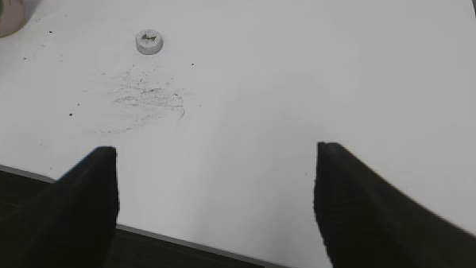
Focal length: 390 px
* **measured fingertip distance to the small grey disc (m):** 0.346
